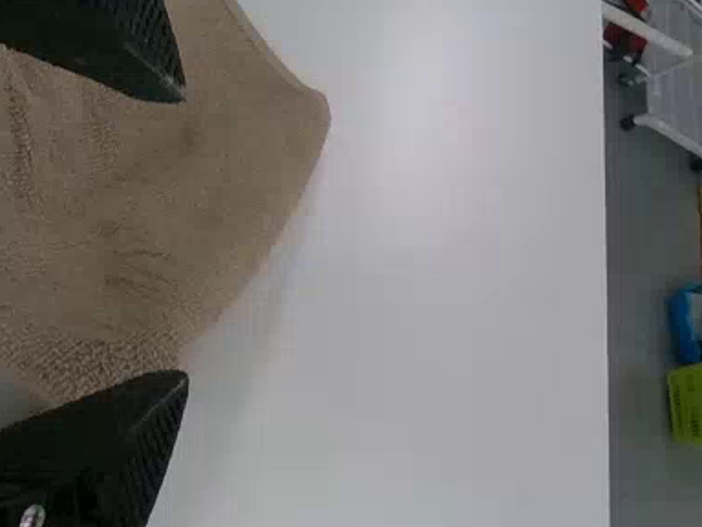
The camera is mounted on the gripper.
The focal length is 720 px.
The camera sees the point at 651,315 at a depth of 196.0 centimeters.
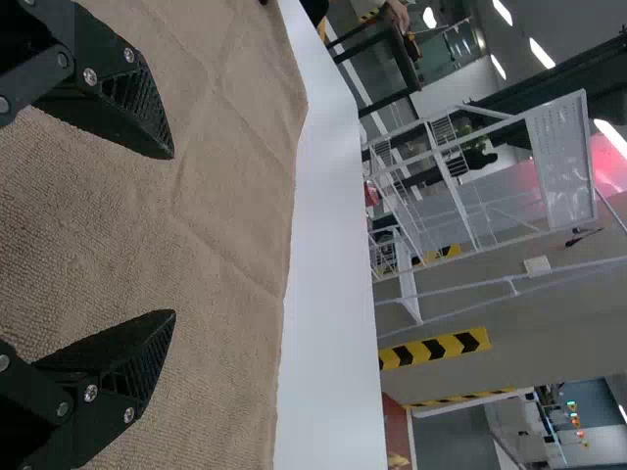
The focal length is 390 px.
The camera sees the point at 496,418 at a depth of 599.1 centimeters.
